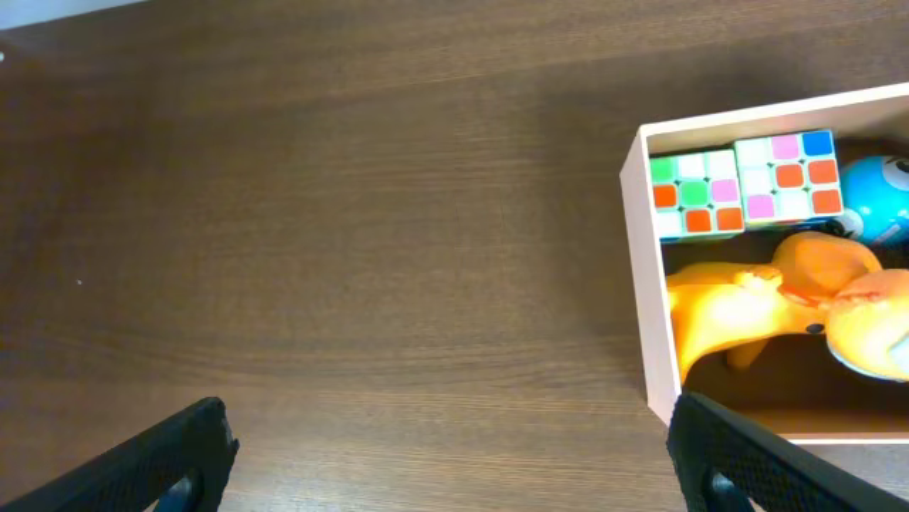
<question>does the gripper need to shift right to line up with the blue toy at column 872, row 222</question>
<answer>yes</answer>
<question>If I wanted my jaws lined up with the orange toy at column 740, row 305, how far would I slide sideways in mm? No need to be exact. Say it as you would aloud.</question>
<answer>right one hundred eighty-one millimetres</answer>
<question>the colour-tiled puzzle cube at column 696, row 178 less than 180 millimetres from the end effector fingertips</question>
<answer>no</answer>
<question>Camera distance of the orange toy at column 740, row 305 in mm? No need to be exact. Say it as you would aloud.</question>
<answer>two hundred eighty-nine millimetres</answer>
